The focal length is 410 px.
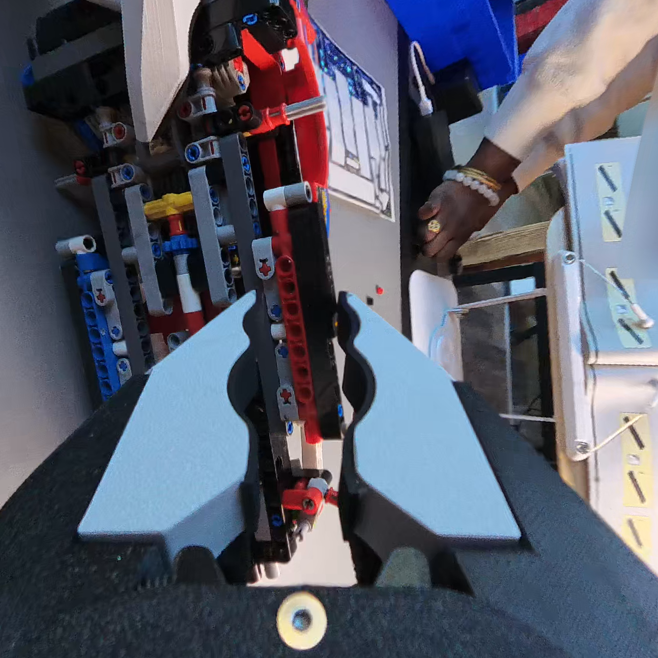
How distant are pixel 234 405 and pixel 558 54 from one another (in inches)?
20.55

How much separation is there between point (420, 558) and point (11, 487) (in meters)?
0.185

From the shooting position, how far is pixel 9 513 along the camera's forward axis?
0.062m

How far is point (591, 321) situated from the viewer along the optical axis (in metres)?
0.429

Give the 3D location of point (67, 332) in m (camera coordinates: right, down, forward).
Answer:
(-0.126, 0.002, 0.188)

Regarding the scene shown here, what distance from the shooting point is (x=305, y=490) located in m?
0.163

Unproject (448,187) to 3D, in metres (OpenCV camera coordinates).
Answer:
(0.144, -0.172, 0.516)

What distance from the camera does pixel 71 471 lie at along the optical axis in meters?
0.069

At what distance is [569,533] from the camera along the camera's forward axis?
6.5cm

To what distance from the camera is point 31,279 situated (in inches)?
6.97

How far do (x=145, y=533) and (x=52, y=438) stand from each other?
15.5 cm

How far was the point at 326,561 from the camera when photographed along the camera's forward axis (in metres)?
0.333

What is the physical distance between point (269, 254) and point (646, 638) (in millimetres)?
131

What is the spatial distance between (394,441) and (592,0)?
1.777ft

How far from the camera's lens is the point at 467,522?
0.215ft

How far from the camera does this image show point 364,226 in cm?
43.2

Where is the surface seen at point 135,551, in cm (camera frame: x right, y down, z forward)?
(-2.9, 3.3, 5.8)
